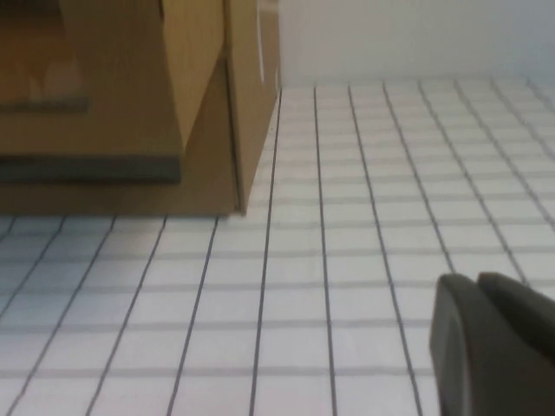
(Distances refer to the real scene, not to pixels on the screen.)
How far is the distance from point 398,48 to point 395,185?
0.31 meters

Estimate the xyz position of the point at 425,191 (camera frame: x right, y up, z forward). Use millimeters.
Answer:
(149, 22, 505)

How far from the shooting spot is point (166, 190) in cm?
46.9

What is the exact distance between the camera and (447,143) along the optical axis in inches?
23.29

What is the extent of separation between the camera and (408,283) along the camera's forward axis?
392 millimetres

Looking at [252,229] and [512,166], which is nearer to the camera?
[252,229]

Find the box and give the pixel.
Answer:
(130, 104)

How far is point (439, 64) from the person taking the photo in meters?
0.75

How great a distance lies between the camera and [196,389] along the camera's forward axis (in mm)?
321

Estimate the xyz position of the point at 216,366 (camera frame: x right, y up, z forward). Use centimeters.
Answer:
(-3.5, -9.7, 33.5)

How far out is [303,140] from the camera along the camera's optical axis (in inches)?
24.43

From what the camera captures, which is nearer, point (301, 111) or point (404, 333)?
point (404, 333)

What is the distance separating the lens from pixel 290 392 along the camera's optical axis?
31.5 cm

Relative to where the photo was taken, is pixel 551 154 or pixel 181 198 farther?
pixel 551 154

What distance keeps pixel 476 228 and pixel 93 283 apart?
319mm

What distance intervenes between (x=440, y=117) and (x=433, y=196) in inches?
7.88

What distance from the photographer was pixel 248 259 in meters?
0.43

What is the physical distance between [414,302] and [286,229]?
134mm
